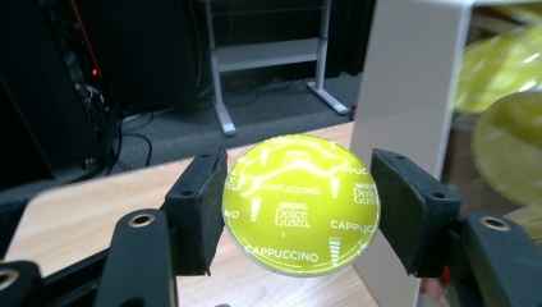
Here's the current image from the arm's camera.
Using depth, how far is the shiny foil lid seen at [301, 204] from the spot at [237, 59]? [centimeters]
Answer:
~175.5 cm.
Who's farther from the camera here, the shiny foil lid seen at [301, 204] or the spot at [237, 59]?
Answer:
The spot at [237, 59].
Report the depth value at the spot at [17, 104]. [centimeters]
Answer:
~108.1 cm.
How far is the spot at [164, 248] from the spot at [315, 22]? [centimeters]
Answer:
~196.0 cm.
